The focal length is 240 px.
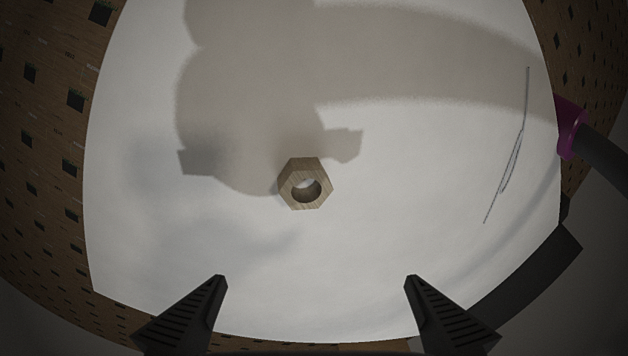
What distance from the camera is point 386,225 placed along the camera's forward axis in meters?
0.218

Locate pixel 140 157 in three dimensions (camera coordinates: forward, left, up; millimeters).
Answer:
(134, 121, 14)

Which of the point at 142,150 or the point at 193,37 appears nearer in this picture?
the point at 193,37

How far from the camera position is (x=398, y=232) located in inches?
9.02

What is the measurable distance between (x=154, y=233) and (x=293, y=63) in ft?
0.591

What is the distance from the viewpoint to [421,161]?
18.1cm

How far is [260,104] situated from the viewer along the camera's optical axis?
0.438 ft

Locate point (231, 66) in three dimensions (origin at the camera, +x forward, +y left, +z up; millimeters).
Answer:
(117, 46, 62)

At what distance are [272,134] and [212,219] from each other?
0.282 ft

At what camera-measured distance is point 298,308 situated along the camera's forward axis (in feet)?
0.945

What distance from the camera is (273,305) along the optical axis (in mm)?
272

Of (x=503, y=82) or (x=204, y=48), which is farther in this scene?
(x=503, y=82)

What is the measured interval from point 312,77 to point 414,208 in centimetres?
15.6

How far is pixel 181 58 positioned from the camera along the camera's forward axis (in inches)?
4.23

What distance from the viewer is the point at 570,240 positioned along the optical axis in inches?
15.15

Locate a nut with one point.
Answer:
(308, 193)

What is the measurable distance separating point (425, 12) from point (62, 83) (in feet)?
4.091
